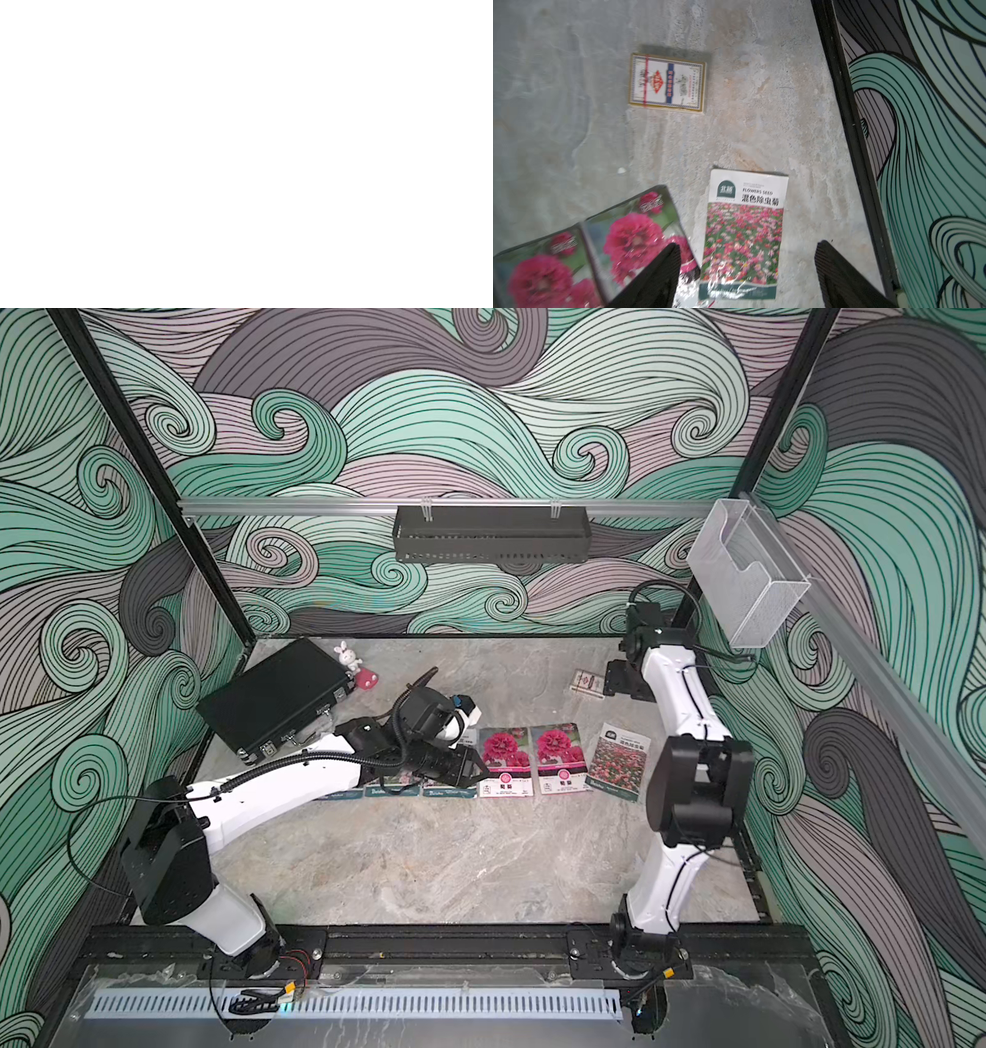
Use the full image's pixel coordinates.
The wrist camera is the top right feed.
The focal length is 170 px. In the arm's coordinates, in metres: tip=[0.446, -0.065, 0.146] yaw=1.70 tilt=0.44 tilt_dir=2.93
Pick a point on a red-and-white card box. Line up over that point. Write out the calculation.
Red-and-white card box: at (668, 82)
Going straight down, the gripper lands at: (726, 183)
Gap right in the picture ~ -0.075 m
Gap up in the picture ~ 0.125 m
Picture right, in the arm's axes = (cos(yaw), sin(yaw)) = (cos(1.70), sin(1.70)) = (-0.129, 0.992)
Picture up, in the arm's axes = (-sin(yaw), cos(yaw)) = (-0.992, -0.129)
Move = gap right * picture right + gap up * picture up = -0.075 * (-0.129, 0.992) + 0.125 * (-0.992, -0.129) = (-0.114, -0.091) m
New position = tip + move = (0.446, -0.065) + (-0.114, -0.091) = (0.332, -0.156) m
Distance to move = sqrt((-0.114)**2 + (-0.091)**2) = 0.146 m
Lined up already (within 0.02 m)? 0.146 >= 0.02, so no
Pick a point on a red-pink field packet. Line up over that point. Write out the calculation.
Red-pink field packet: at (743, 234)
Going straight down, the gripper lands at: (726, 183)
Gap right in the picture ~ 0.025 m
Gap up in the picture ~ -0.070 m
Picture right, in the arm's axes = (cos(yaw), sin(yaw)) = (cos(1.70), sin(1.70)) = (-0.129, 0.992)
Picture up, in the arm's axes = (-sin(yaw), cos(yaw)) = (-0.992, -0.129)
Move = gap right * picture right + gap up * picture up = 0.025 * (-0.129, 0.992) + (-0.070) * (-0.992, -0.129) = (0.066, 0.034) m
New position = tip + move = (0.446, -0.065) + (0.066, 0.034) = (0.512, -0.031) m
Distance to move = sqrt(0.066**2 + 0.034**2) = 0.074 m
Lined up already (within 0.02 m)? 0.074 >= 0.02, so no
